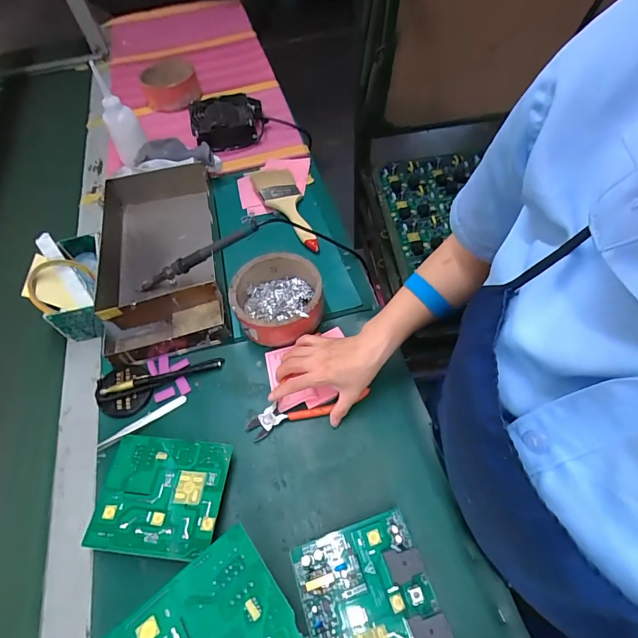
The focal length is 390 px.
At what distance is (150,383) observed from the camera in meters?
0.504

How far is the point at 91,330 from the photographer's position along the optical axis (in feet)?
1.779

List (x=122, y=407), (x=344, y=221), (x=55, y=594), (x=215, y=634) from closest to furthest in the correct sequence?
(x=215, y=634) < (x=55, y=594) < (x=122, y=407) < (x=344, y=221)

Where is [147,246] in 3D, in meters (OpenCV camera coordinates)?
(-0.276, -0.118, 0.636)

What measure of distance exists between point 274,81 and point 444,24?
39.7cm

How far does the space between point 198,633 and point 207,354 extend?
0.326m

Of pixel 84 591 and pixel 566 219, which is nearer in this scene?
pixel 566 219

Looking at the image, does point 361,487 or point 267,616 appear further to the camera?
point 361,487

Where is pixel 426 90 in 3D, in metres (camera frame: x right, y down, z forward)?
(0.277, -0.590, 1.015)

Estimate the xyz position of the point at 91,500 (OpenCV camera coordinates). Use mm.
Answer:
(-254, 203, 441)

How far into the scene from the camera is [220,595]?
0.263 m

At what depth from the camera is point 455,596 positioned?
15.11 inches

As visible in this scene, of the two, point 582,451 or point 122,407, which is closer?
point 582,451

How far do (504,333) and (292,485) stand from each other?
0.308 metres

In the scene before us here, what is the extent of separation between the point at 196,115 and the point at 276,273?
0.408 meters

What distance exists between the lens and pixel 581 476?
20.0cm

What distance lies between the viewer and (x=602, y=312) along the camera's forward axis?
7.27 inches

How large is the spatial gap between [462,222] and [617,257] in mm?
209

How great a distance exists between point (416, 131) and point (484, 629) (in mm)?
1124

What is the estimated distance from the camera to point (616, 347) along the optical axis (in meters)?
0.174

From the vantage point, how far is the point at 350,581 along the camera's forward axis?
0.362 m

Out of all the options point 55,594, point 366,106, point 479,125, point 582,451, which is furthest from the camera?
point 479,125

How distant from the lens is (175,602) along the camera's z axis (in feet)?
0.868
